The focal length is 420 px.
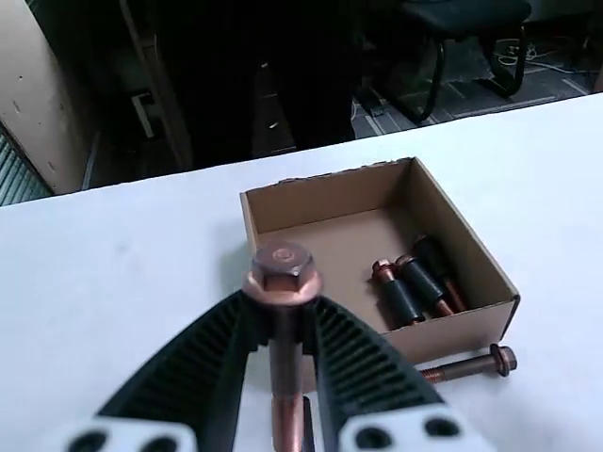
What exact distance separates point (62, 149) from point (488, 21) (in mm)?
1422

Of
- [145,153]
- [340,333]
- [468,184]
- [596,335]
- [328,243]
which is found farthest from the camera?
[145,153]

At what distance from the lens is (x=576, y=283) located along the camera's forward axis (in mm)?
320

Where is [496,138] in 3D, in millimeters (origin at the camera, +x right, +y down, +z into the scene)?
(212, -94, 468)

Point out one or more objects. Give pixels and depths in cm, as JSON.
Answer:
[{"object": "copper bolt", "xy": [282, 282], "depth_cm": 11.7}, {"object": "cardboard box", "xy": [273, 202], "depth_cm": 36.8}]

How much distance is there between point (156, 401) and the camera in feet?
0.28

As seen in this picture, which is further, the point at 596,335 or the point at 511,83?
the point at 511,83

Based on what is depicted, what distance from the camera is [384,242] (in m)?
0.37

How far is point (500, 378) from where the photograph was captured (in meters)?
0.27

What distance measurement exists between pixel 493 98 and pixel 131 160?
146.4 cm

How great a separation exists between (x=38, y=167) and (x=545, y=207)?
100.1cm

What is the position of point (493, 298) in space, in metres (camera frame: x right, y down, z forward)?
(0.125, 0.048, 0.279)

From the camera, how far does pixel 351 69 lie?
0.91 meters

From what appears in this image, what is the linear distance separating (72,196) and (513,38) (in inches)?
85.11

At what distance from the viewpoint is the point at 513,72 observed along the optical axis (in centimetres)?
184.8

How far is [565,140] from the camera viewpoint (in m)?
0.45

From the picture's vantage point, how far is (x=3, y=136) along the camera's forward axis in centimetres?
87.9

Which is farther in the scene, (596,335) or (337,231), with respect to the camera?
(337,231)
